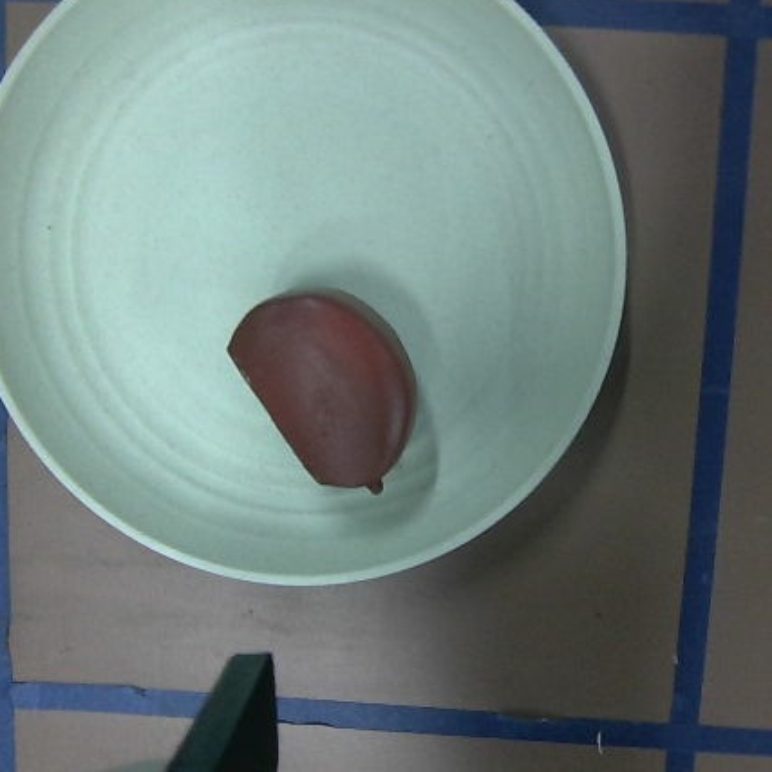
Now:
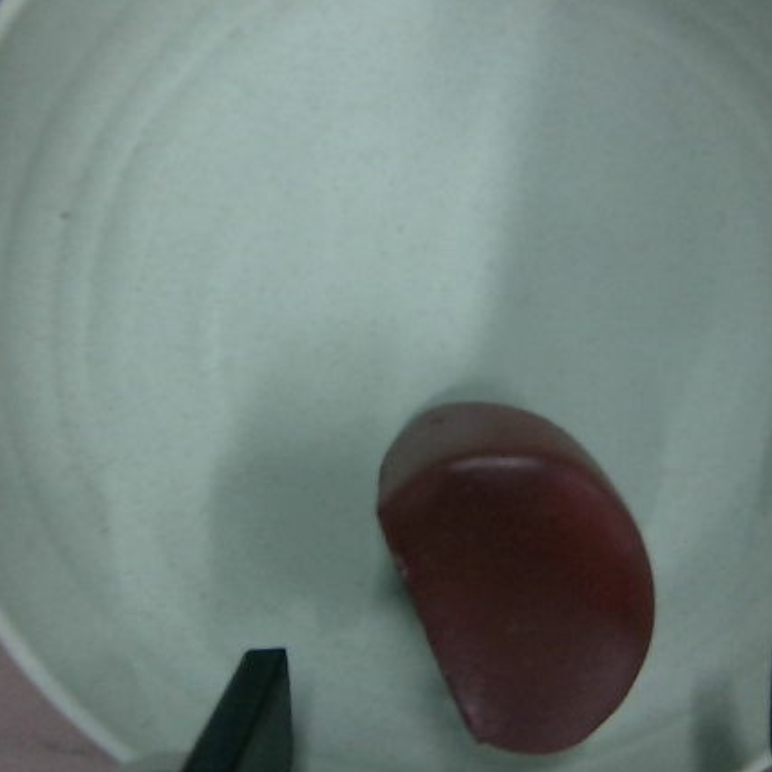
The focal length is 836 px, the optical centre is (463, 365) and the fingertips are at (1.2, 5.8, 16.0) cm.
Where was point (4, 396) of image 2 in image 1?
[33, 334]
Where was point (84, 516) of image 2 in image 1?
[91, 402]
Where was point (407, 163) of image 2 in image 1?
[234, 157]
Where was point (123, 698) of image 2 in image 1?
[126, 502]
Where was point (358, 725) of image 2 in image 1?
[278, 513]
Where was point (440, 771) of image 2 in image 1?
[334, 536]
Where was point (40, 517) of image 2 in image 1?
[64, 402]
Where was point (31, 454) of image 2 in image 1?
[54, 367]
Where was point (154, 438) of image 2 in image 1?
[126, 352]
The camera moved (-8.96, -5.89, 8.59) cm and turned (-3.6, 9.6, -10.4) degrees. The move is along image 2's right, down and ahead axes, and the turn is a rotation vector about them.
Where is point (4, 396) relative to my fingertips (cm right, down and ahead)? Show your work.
In image 1: (33, 334)
Lens distortion: small
Corrected for the turn = (33, 334) rotated by (3.6, -9.6, 10.4) degrees = (-147, 175)
Parallax in y = 175 - 396 = -221 px
Pixels from centre = 175 - 365 = -190 px
Depth = (focal length * move down - pixels from centre * move ahead) / parallax = (836 * (-5.89) - (-190) * 8.59) / (-221) = (-4924.04 - (-1632.1)) / (-221) = -3291.94 / (-221) = 14.9 cm
Right of the camera = (x - centre x) * depth / focal length = (4 - 463) * 14.9 / 836 = -8.2 cm
Down from the camera = (y - centre y) * depth / focal length = (396 - 365) * 14.9 / 836 = 0.6 cm
From the fingertips = (right, down, depth) - fingertips = (-8.2, 0.6, 14.9) - (1.2, 5.8, 16.0) = (-9.4, -5.2, -1.1) cm
If I closed now, would that point be between the fingertips? no
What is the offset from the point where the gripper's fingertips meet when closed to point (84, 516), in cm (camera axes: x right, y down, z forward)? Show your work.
In image 1: (91, 402)
Lens distortion: small
Corrected for the turn = (91, 402) rotated by (3.6, -9.6, 10.4) degrees = (-88, 263)
Parallax in y = 263 - 516 = -253 px
Pixels from centre = 263 - 365 = -102 px
Depth = (focal length * move down - pixels from centre * move ahead) / parallax = (836 * (-5.89) - (-102) * 8.59) / (-253) = (-4924.04 - (-876.18)) / (-253) = -4047.86 / (-253) = 16.0 cm
Right of the camera = (x - centre x) * depth / focal length = (84 - 463) * 16.0 / 836 = -7.3 cm
Down from the camera = (y - centre y) * depth / focal length = (516 - 365) * 16.0 / 836 = 2.9 cm
From the fingertips = (right, down, depth) - fingertips = (-7.3, 2.9, 16.0) - (1.2, 5.8, 16.0) = (-8.5, -2.9, 0.0) cm
If I closed now, would that point be between the fingertips? no
